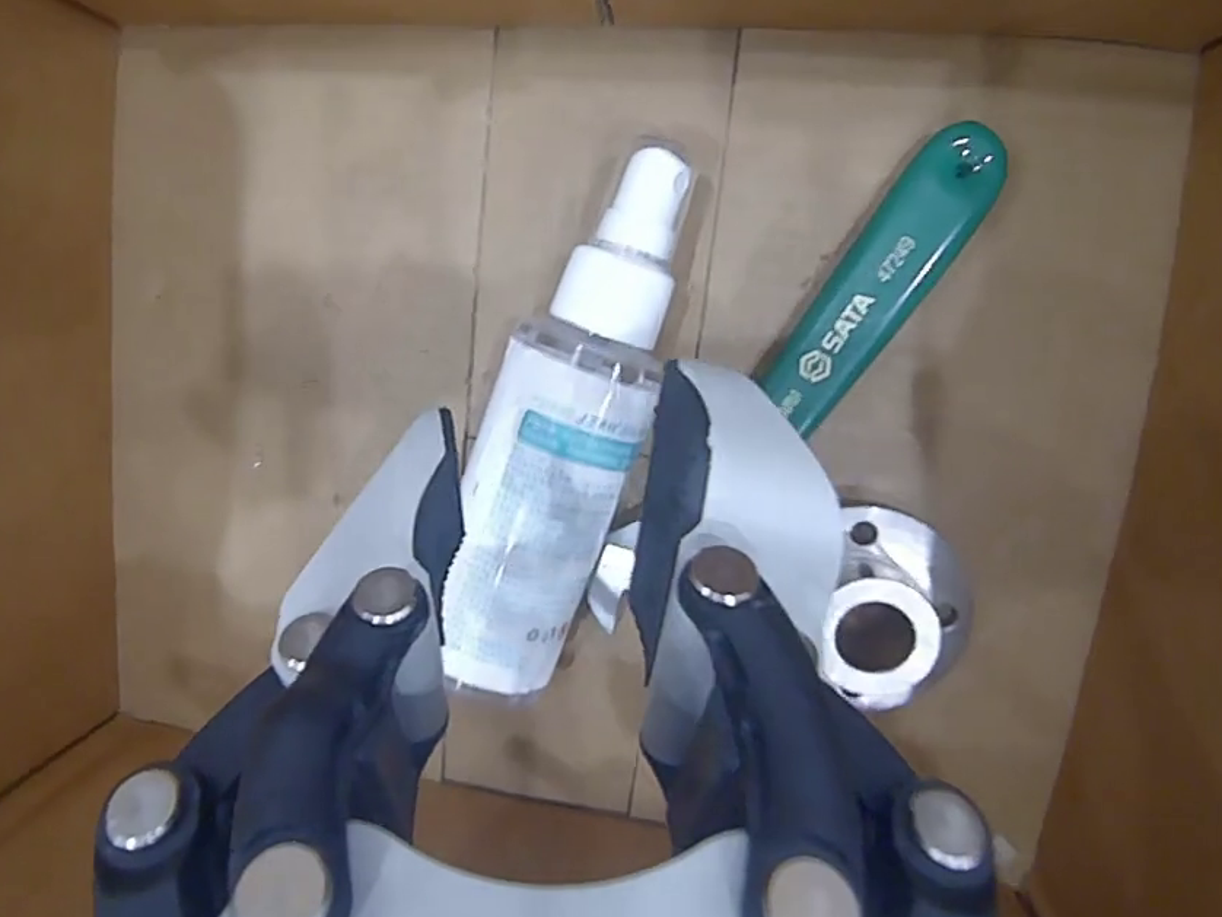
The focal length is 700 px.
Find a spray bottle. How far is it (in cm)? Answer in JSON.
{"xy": [608, 279], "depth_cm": 15.8}
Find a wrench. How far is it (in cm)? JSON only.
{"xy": [885, 279], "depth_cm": 16.3}
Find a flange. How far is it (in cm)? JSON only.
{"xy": [885, 617], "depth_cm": 16.5}
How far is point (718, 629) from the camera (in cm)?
8.3
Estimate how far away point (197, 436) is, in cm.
21.4
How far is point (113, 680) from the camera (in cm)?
23.0
